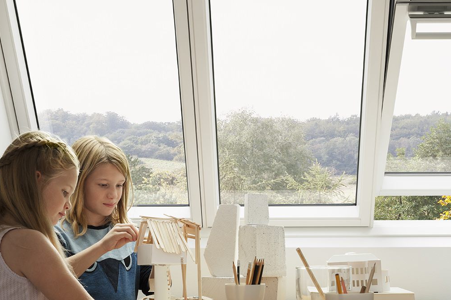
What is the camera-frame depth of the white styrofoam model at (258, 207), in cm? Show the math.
Opposite edges: (256, 193), (256, 224)
True span parallel to the image plane ≈ 12.7 cm
Span in the image = 224 − 193 = 31 px
Focal length ≈ 620 px
Depth = focal length × true span / span in the image = 620 × 12.7 / 31 = 254.0 cm
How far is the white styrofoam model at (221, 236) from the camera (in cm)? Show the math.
Opposite edges: (224, 203), (218, 277)
True span parallel to the image plane ≈ 28.1 cm
Span in the image = √((224 − 218)² + (277 − 203)²) = 74 px
Depth = focal length × true span / span in the image = 620 × 28.1 / 74 = 235.4 cm
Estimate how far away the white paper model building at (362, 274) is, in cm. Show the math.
Opposite edges: (328, 265), (382, 268)
True span parallel to the image plane ≈ 17.2 cm
Span in the image = √((382 − 328)² + (268 − 265)²) = 54 px
Depth = focal length × true span / span in the image = 620 × 17.2 / 54 = 197.5 cm
